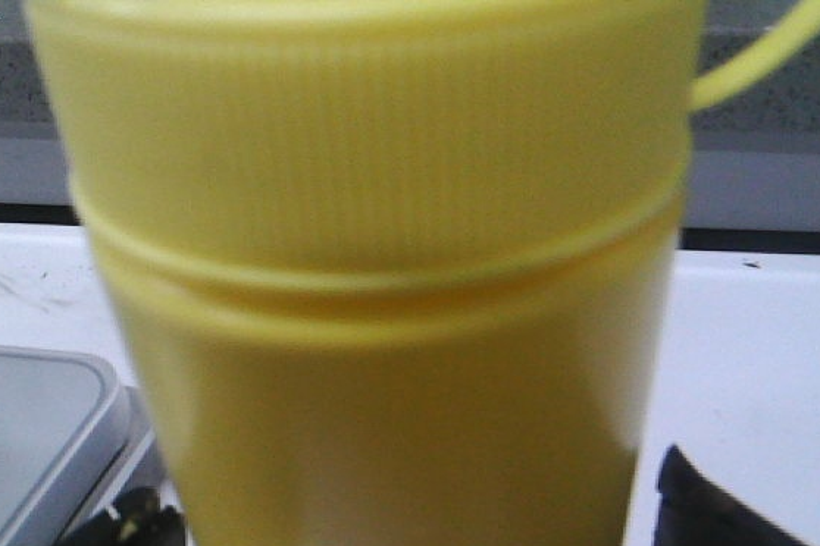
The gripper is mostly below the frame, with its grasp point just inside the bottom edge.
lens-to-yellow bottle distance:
6.8 cm.
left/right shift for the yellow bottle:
Left: 0.4 cm.
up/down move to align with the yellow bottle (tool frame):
Up: 5.7 cm.
